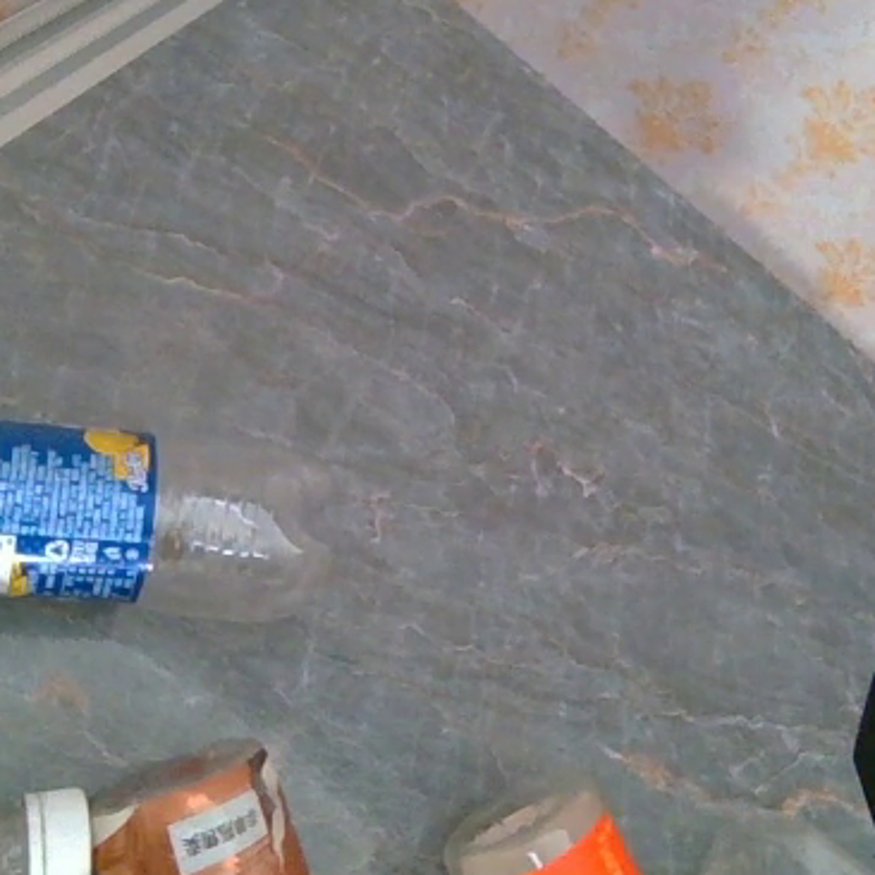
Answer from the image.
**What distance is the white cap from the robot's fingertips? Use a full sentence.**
The white cap is located 21.3 cm from the end effector's fingertips.

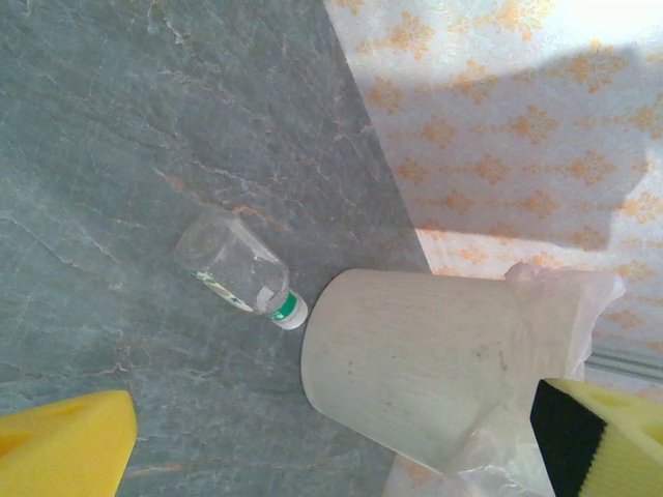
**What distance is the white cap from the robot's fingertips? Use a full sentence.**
The white cap is located 35.9 cm from the end effector's fingertips.

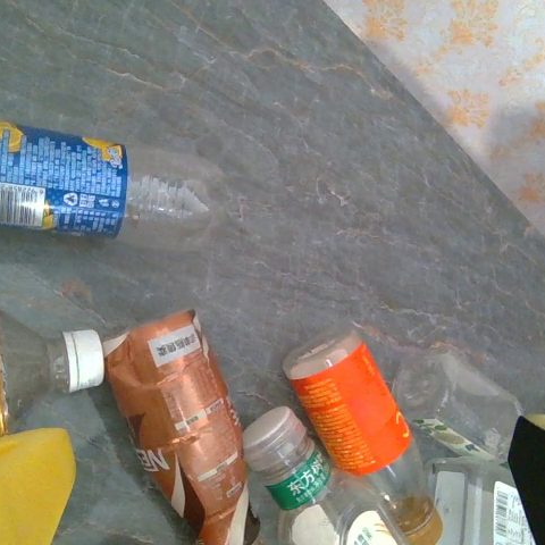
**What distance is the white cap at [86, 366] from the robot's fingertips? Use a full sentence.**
The white cap at [86, 366] is located 16.0 cm from the end effector's fingertips.

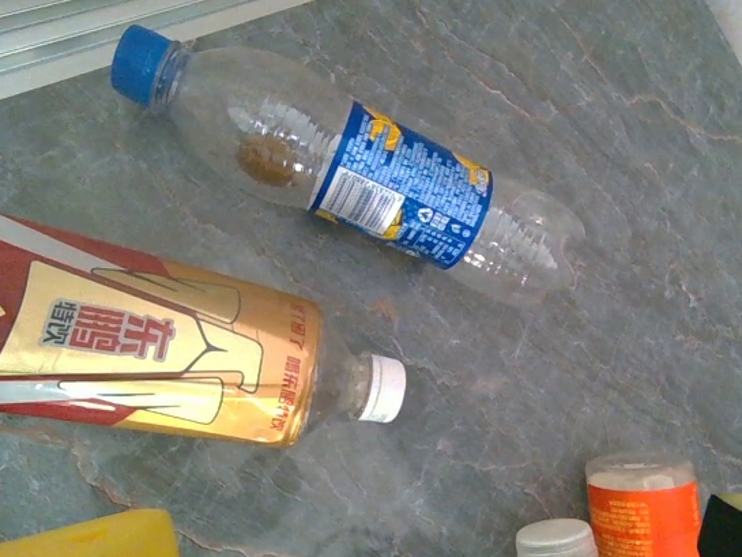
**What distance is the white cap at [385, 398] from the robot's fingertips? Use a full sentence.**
The white cap at [385, 398] is located 14.3 cm from the end effector's fingertips.

